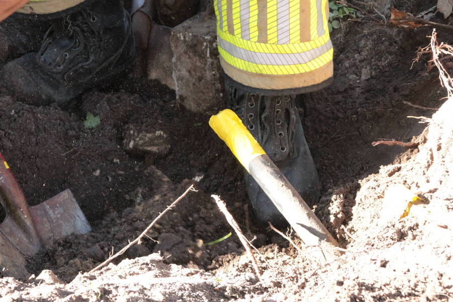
Query: From the camera, how far is the yellow tape fragment @ [236, 136]? Report lengths in inches. Roughly is fine. Reply in plain English.
Result: That's 45 in.
Query: What would you say the width of the black work boot @ [277, 147] is? Report lengths in inches. Roughly is fine. Reply in plain English.
Result: 5 in
Query: For a 0.6 in opening, is the yellow tape fragment @ [236, 136] narrow enough?
Result: no
Query: Work out how far the yellow reflective stripe @ [276, 67] is from the camera's viewpoint. Report lengths in inches. Roughly is fine. Reply in plain English.
Result: The depth is 44 in.
Query: What is the length of the small stone @ [147, 140] at its widest or tallest, whichever is longer? Report lengths in inches. Roughly is fine. Reply in plain English.
Result: I'd say 3 in.
Query: Estimate the actual length of the exposed root @ [143, 233]. Report lengths in inches. Roughly is fine. Reply in plain English.
Result: around 8 in
Query: Please determine how far apart the black work boot @ [277, 147] and the yellow reflective stripe @ [276, 67] are. Report lengths in inches. Roughly is fine. Reply in plain English.
Result: Best guess: 6 in.
